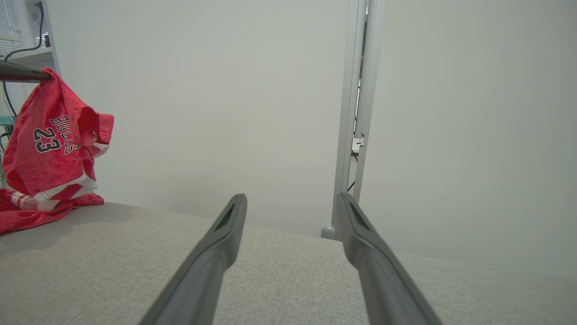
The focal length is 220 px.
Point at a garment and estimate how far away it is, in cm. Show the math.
Pixel: (49, 139)
Opposite edges: (48, 222), (65, 82)
Size in the image = √((65 − 48)² + (222 − 82)²) = 141 px
True size ≈ 23.4 cm
Depth = focal length × true size ÷ size in the image = 220 × 23.4 ÷ 141 = 36.5 cm
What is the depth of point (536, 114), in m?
0.411
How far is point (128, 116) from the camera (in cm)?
70.7
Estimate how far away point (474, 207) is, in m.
0.489
